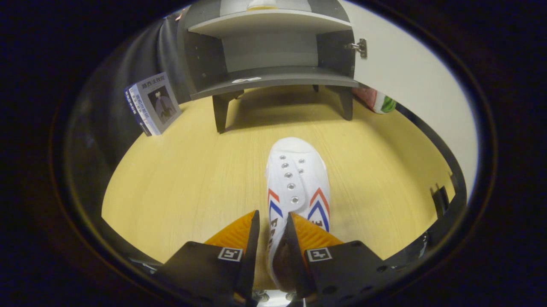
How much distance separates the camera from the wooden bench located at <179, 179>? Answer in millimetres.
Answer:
235 millimetres
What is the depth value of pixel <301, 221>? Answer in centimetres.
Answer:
11.9 centimetres
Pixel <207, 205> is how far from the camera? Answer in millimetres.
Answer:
197 millimetres
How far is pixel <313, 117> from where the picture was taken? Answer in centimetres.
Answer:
34.8 centimetres
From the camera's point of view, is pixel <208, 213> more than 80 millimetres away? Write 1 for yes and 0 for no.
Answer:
1
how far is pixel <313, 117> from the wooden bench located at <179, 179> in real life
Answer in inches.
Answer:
14.2 inches
